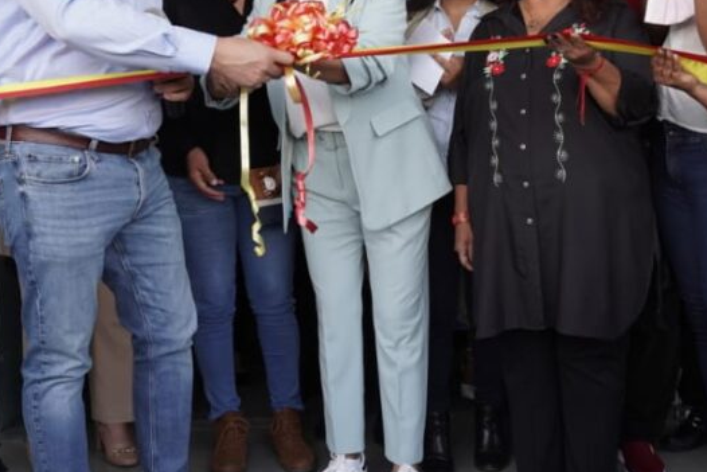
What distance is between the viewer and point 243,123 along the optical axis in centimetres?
314

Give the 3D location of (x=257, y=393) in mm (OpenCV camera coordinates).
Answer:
(-450, 731, 5311)

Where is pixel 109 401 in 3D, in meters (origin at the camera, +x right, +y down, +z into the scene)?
(-0.92, 0.62, 4.28)

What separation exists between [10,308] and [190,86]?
6.42 ft

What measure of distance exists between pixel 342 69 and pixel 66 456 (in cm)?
130

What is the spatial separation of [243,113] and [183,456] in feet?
3.44

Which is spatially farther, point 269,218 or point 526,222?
point 269,218

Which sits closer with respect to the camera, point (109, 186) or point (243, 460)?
point (109, 186)

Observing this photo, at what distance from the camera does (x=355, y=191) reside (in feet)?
11.7

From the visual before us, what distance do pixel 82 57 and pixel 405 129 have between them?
104cm

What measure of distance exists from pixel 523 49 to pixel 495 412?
4.82 ft

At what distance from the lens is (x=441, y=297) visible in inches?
161

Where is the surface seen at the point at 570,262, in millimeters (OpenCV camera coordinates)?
(606, 73, 3164)

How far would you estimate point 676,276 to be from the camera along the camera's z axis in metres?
3.46

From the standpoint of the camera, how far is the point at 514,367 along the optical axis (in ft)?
11.0

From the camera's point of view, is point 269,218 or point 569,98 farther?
point 269,218

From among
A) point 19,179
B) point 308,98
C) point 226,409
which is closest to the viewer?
point 19,179

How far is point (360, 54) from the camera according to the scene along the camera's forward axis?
3.21 m

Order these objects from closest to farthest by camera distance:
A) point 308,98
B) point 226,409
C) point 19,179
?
point 19,179 < point 308,98 < point 226,409

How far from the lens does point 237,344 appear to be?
5.63 metres

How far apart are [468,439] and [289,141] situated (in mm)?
1477

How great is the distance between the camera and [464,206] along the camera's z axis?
3610 mm

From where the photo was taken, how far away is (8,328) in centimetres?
472
